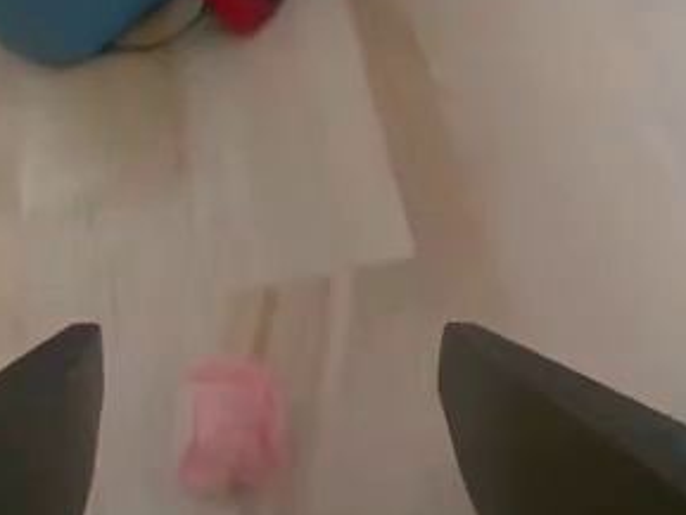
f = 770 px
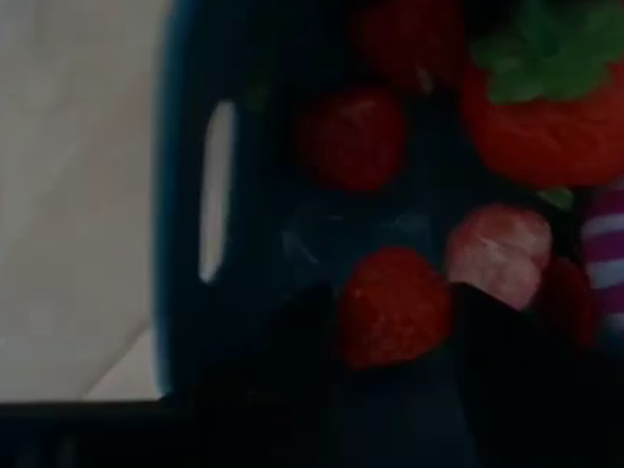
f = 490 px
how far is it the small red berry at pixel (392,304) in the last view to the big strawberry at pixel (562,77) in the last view about 5.1 centimeters
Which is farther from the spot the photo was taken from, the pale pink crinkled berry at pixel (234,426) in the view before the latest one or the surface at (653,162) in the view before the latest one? the surface at (653,162) in the view before the latest one
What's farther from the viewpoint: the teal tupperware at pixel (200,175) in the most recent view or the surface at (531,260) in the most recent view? the surface at (531,260) in the most recent view
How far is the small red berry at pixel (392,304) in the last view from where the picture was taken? about 9.7 centimeters
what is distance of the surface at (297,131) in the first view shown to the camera about 18.7 centimeters
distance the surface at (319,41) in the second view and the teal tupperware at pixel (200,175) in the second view about 4.3 centimeters
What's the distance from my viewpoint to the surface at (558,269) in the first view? about 16.9 centimeters
